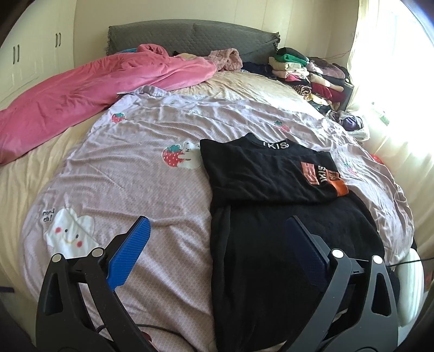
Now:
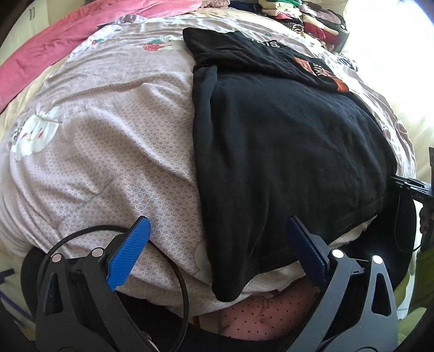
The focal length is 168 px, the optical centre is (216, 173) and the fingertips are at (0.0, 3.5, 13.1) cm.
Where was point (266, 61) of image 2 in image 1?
[274, 191]
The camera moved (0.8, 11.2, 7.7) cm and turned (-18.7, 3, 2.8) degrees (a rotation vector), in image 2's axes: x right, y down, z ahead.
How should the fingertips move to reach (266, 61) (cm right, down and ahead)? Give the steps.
Same point in image 1: (274, 191)
Lens distortion: too large to triangulate
Depth: about 22.0 cm
Right of the camera: about 8.1 cm
Down from the camera: about -18.1 cm
Offset = (right, down, depth) - fingertips = (8.1, -18.1, 22.0) - (0.0, 3.5, 13.1) = (8.1, -21.6, 8.9) cm
Between the fingers? no
